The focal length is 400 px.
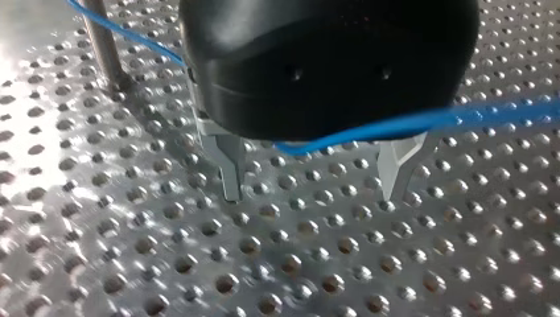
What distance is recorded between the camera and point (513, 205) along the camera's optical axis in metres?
0.206

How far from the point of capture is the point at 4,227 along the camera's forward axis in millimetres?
176

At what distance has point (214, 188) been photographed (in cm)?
19.8

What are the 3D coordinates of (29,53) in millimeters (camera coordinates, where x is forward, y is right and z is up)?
(248, -157, 73)

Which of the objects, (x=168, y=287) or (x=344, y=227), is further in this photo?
(x=344, y=227)

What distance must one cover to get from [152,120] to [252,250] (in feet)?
0.315

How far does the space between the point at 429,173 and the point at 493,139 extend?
52 millimetres

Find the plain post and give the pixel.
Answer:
(102, 40)

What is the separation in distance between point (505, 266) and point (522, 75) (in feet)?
0.503

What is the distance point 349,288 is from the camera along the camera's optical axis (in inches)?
6.77

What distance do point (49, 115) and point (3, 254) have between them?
0.083 meters

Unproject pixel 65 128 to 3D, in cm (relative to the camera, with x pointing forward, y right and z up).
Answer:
(21.4, -11.6, 2.2)

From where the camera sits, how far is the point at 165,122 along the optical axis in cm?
22.2

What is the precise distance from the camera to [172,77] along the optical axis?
0.805 feet

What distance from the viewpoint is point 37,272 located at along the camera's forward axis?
16.5 cm

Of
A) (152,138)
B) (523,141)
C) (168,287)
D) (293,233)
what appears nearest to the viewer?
(168,287)

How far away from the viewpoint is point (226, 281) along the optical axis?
170 millimetres

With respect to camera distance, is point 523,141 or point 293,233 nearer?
point 293,233
